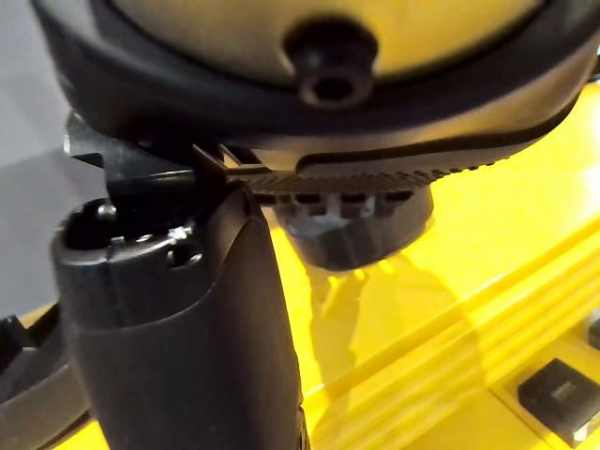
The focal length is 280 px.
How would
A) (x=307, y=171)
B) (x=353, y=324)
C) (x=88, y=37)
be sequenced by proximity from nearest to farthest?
1. (x=88, y=37)
2. (x=307, y=171)
3. (x=353, y=324)

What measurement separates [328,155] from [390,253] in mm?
165

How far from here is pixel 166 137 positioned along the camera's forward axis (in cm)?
5.2

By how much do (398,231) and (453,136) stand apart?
0.441 feet

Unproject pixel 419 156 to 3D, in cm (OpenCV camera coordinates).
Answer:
(2.4, -1.5, 6.0)

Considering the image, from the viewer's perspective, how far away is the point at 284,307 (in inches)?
3.33

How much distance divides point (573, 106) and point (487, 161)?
3.0 cm

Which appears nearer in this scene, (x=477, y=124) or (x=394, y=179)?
(x=477, y=124)

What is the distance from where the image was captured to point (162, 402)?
0.05 metres

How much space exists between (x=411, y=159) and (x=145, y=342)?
6.0 cm

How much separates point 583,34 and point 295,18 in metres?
0.05

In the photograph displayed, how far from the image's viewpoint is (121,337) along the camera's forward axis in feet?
0.14

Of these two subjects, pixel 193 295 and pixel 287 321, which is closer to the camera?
pixel 193 295

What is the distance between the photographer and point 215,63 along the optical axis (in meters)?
0.05

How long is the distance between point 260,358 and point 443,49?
67 mm

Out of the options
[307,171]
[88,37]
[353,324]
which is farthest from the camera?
[353,324]

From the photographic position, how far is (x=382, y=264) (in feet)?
0.76

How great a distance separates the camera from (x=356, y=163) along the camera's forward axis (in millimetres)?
61

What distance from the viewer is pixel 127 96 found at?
1.90 inches

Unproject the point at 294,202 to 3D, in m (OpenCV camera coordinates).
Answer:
(-0.004, -0.009, 0.090)

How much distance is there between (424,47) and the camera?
4.3 centimetres

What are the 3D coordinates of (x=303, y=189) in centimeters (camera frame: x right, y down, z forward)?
(-0.1, -1.1, 8.0)

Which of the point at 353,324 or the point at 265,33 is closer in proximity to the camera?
the point at 265,33
